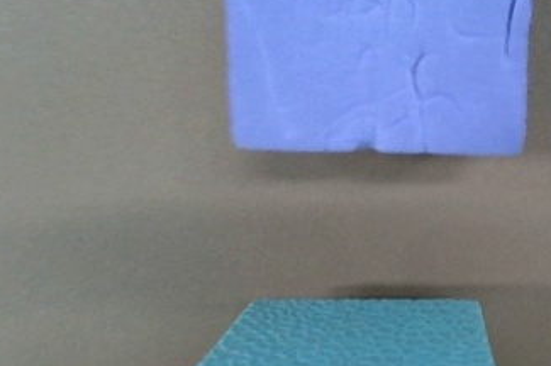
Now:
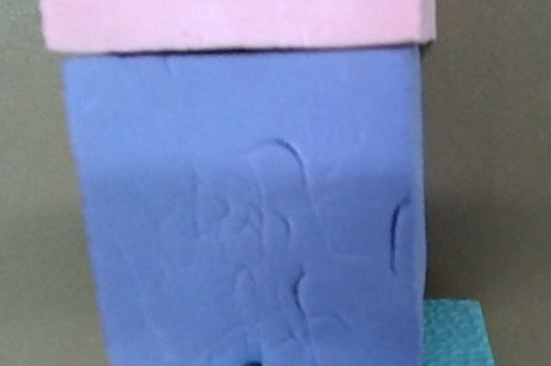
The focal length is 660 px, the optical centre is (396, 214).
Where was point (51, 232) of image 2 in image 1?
[151, 72]
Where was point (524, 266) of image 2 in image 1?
out of view
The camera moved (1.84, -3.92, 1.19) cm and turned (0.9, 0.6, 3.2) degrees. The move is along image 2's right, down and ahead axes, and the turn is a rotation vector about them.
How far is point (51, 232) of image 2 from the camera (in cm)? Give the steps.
Same point in image 1: (151, 72)
Lens distortion: small
With the camera's turn undone = (151, 72) rotated by (-0.9, -0.6, -3.2) degrees = (137, 96)
Shift in y = 96 - 232 = -136 px
Pixels from centre = 96 - 214 = -118 px
Depth = (focal length × move down - pixels from centre × move ahead) / shift = (660 × (-3.92) - (-118) × 1.19) / (-136) = (-2587.2 - (-140.42)) / (-136) = -2446.78 / (-136) = 18.0 cm
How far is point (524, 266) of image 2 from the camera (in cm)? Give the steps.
Same point in image 1: out of view, so can't triangulate
Estimated depth ≈ 17.1 cm
